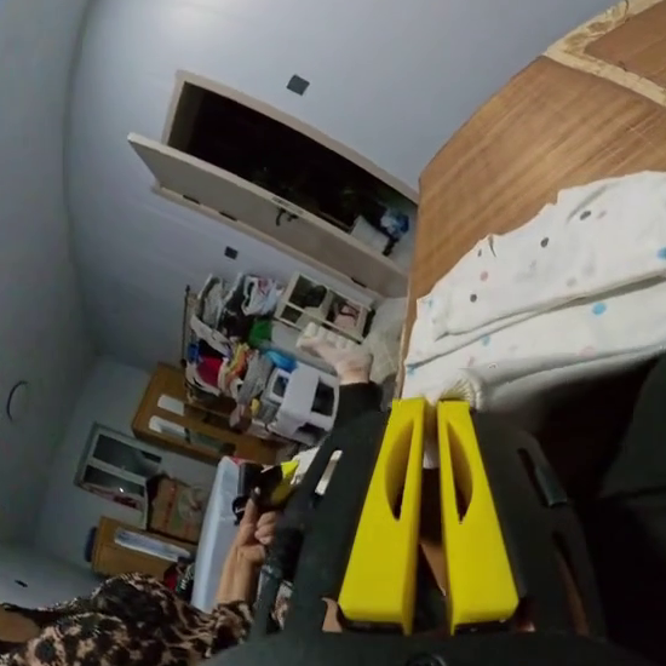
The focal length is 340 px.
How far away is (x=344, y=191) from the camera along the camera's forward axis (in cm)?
439.7

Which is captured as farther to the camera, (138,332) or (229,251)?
(138,332)

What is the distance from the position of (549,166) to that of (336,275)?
2.745 m

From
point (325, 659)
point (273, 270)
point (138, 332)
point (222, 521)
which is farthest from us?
point (138, 332)

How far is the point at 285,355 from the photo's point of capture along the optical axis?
3.364m

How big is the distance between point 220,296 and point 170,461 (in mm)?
3161

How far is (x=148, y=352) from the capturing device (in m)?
5.252

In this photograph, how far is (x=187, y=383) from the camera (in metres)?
4.852

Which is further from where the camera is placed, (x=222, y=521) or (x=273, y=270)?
(x=273, y=270)

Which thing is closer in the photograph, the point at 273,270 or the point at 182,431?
the point at 273,270

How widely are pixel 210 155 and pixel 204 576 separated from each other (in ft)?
11.686

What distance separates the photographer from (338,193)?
4371 mm

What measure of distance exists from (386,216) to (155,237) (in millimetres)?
2625

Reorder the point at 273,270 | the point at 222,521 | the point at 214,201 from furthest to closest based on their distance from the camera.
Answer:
the point at 273,270 > the point at 214,201 > the point at 222,521

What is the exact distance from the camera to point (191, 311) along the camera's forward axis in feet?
12.339

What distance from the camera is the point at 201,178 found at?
2.394 meters

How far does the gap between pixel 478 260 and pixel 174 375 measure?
552.3 cm

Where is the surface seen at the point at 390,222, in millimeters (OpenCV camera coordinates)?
(637, -1364, 4084)

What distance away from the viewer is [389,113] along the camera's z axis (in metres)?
2.101

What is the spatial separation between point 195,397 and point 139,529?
203.2 centimetres

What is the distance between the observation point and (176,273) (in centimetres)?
383.0

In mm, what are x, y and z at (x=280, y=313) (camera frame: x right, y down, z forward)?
(-503, -197, 3310)

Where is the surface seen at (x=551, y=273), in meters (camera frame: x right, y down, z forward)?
(0.351, -0.118, 0.486)
